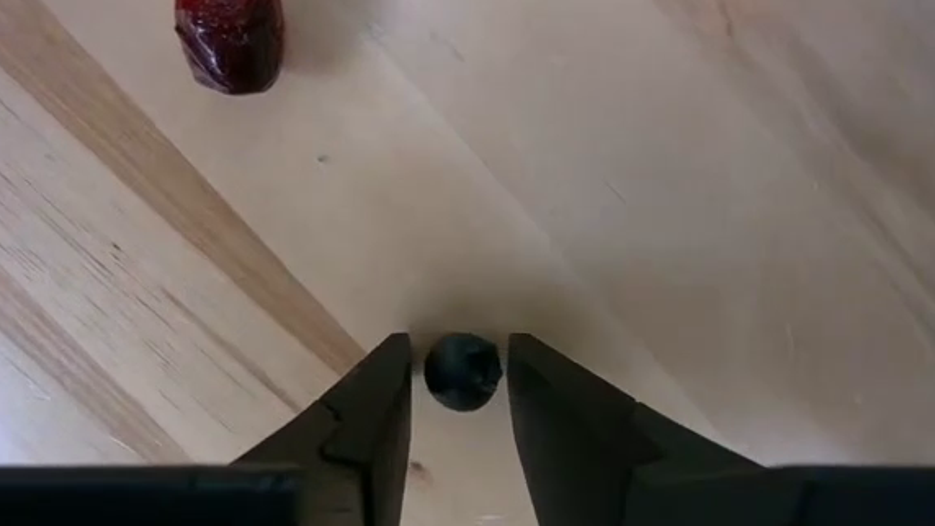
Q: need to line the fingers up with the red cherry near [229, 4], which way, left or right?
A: left
